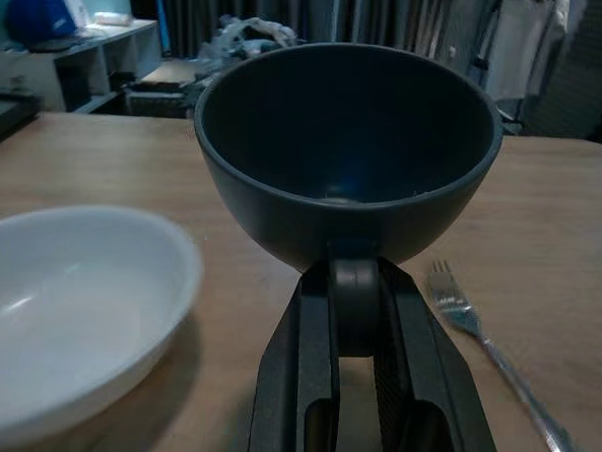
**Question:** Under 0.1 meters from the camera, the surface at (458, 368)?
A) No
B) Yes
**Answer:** B

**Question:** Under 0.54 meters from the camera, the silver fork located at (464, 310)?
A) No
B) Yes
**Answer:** B

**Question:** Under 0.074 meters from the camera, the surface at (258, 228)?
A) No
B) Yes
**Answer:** A

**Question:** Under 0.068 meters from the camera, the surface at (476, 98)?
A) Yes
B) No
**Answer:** B

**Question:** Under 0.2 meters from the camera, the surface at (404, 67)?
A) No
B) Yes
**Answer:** B

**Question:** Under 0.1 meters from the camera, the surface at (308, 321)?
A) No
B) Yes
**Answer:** B

